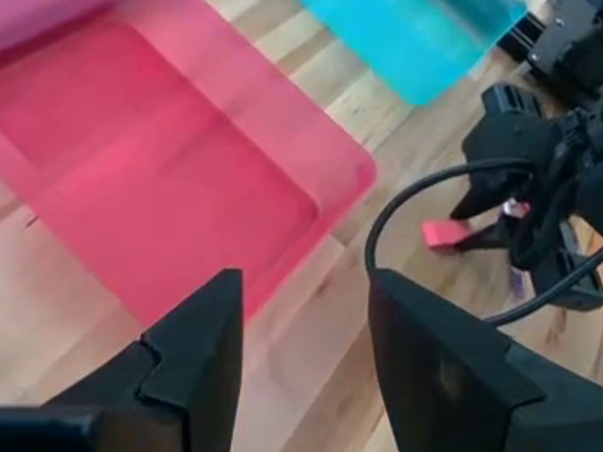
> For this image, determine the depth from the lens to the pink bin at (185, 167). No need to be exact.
Looks like 42 cm.
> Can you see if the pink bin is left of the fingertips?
Yes.
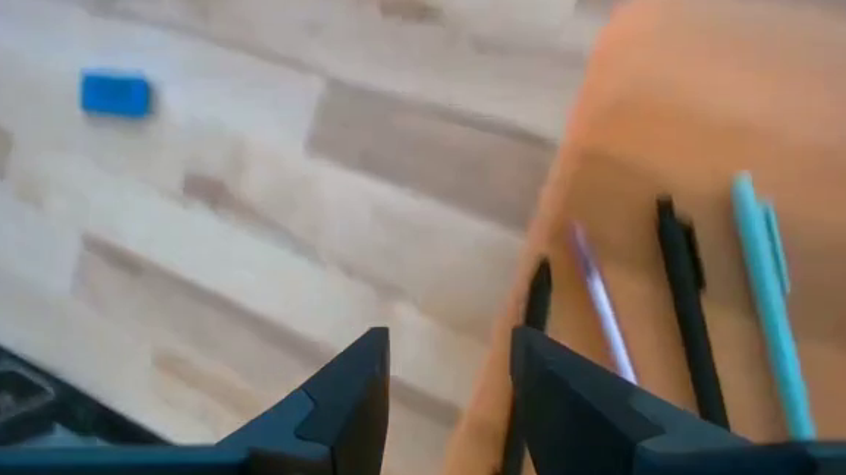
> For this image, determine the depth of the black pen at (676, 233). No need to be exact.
Looks like 20 cm.
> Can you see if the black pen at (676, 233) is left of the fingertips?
No.
